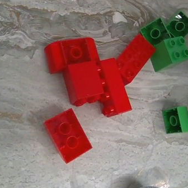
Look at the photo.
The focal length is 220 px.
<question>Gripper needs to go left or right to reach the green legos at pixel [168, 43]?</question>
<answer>right</answer>
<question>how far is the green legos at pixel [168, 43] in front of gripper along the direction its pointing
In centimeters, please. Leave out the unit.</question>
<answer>20.6</answer>
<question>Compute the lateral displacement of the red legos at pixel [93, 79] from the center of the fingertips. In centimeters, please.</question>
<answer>left by 0.6</answer>
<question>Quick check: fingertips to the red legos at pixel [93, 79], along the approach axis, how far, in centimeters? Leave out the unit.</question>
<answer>15.3</answer>
